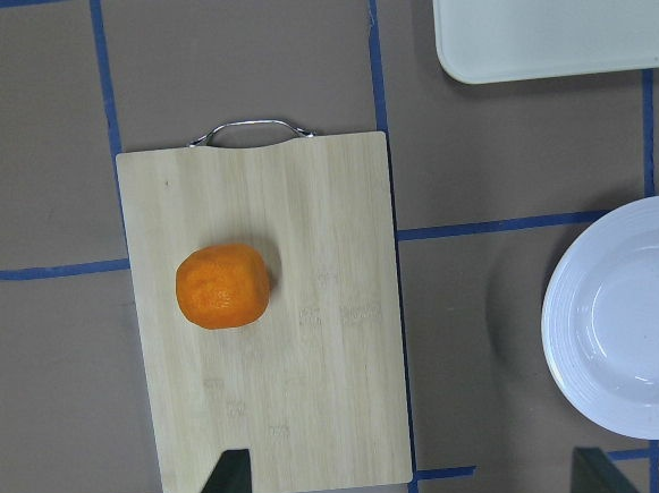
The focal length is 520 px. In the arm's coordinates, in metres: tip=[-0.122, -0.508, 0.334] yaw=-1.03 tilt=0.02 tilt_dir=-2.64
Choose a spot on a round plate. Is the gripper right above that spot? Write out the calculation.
Round plate: pixel (633, 312)
Going straight down, the gripper lands at: (379, 289)
Offset right in the picture ≈ 0.242 m
Offset up in the picture ≈ -0.025 m
Picture right, in the arm's axes = (cos(yaw), sin(yaw)) = (cos(-1.03), sin(-1.03)) = (0.515, -0.857)
Picture up, in the arm's axes = (-sin(yaw), cos(yaw)) = (0.857, 0.515)
Move = offset right × picture right + offset up × picture up = 0.242 × (0.515, -0.857) + (-0.025) × (0.857, 0.515) = (0.103, -0.220) m
New position = tip + move = (-0.122, -0.508) + (0.103, -0.220) = (-0.019, -0.728) m
Length of the move = √(0.103² + (-0.220)²) = 0.243 m
Lined up (within 0.02 m)? 0.243 ≥ 0.02, so no
